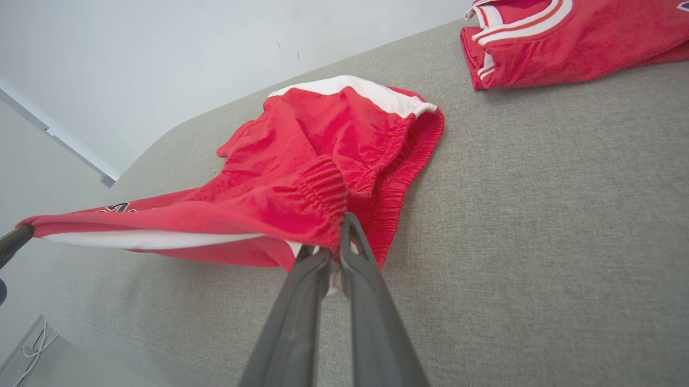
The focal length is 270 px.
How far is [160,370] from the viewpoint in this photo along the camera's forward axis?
0.777ft

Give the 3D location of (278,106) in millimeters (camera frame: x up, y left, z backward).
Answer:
(123, 76, -298)

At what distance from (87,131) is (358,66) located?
1.087 metres

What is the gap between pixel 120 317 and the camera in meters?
0.296

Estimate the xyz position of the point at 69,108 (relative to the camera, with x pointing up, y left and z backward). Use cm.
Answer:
(35.9, 92.9, -84.6)

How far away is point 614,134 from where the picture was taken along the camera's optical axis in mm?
154

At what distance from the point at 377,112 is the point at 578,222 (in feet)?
0.567

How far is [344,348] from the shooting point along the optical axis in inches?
6.52

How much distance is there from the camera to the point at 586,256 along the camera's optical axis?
12.8 centimetres

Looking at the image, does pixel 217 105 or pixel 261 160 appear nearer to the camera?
pixel 261 160

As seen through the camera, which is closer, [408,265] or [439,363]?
[439,363]

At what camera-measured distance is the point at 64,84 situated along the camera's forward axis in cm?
77.0

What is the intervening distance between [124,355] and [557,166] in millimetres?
421

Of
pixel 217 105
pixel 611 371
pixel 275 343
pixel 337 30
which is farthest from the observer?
pixel 217 105

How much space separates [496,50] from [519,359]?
0.200 metres

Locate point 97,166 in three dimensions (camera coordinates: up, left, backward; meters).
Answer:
(0.193, 0.987, -1.024)

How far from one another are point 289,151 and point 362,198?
107 millimetres

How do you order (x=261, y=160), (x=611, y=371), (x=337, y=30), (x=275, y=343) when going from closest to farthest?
(x=275, y=343) → (x=611, y=371) → (x=261, y=160) → (x=337, y=30)

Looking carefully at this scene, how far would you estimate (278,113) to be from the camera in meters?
0.292

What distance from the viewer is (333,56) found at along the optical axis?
1.915 ft

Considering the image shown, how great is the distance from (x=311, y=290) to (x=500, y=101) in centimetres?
22.5

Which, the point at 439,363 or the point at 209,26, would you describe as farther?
the point at 209,26

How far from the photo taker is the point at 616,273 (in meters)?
0.119
